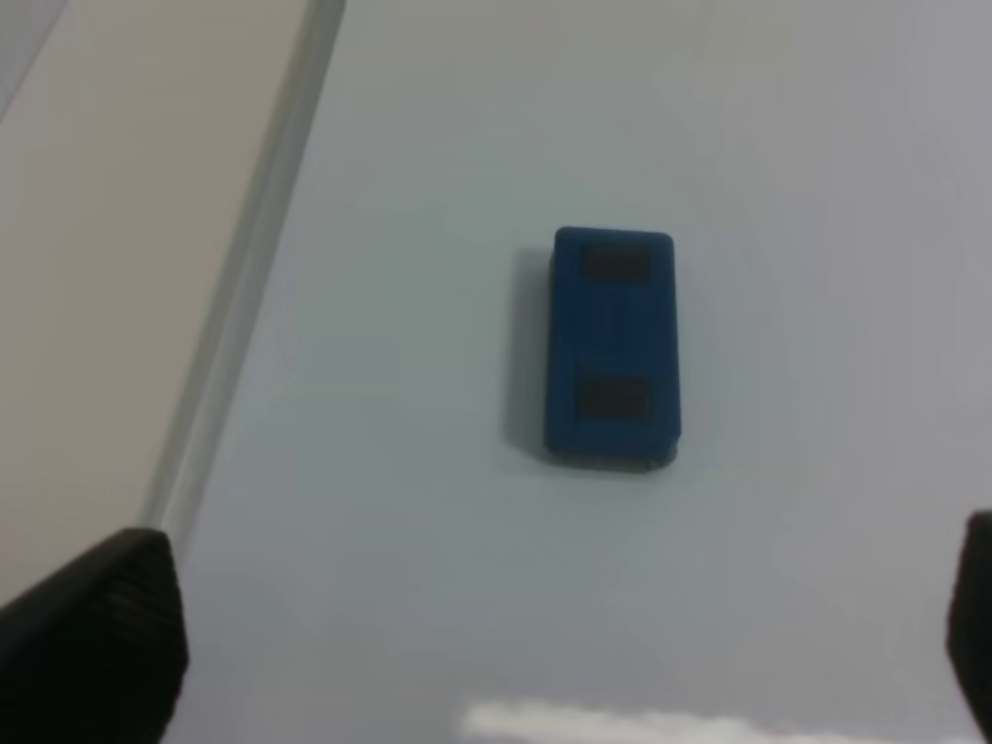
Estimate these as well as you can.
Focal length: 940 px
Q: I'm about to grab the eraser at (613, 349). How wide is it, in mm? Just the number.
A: 52
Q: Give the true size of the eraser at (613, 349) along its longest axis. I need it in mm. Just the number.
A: 104
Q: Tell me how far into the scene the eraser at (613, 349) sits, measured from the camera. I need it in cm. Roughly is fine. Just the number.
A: 38
